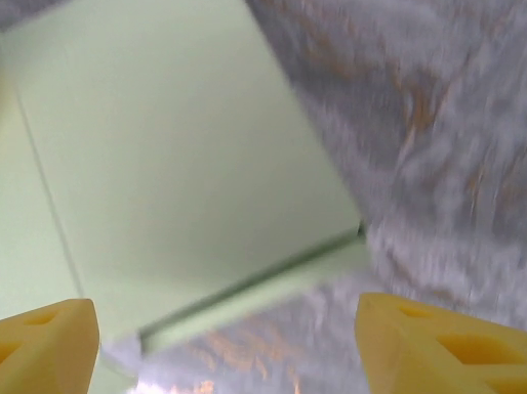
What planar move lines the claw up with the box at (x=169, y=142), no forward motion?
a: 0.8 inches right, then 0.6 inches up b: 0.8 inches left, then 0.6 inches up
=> b
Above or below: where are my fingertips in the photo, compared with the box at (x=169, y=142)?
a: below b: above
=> a
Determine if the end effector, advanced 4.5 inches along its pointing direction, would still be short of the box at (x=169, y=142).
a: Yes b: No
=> b
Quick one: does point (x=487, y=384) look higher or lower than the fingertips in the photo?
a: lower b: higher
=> a
